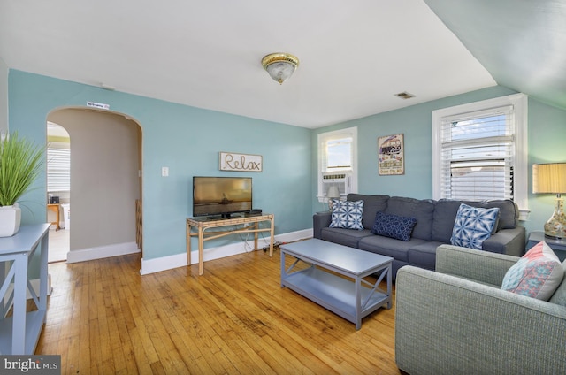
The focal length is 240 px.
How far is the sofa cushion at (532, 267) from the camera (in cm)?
114.9
